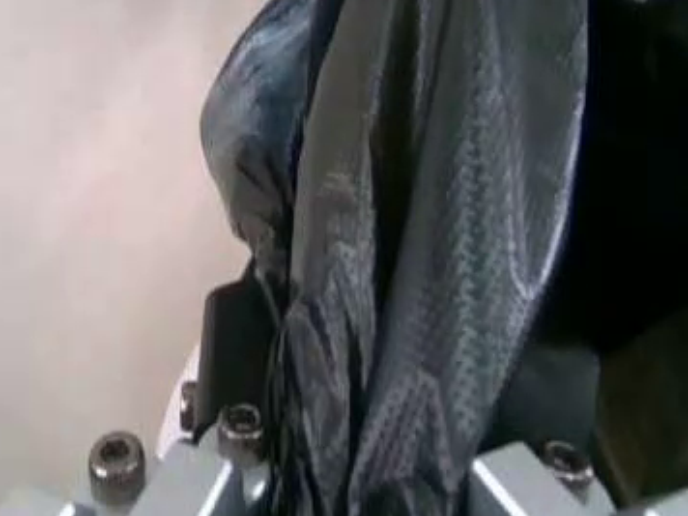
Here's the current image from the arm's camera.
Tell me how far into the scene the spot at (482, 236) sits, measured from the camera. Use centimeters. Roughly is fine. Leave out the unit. 9
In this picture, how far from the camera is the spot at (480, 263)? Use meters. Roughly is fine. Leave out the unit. 0.09
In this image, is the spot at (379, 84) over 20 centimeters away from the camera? no
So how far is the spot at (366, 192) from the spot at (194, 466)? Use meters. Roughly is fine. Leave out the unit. 0.04
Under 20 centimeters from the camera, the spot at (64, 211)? no
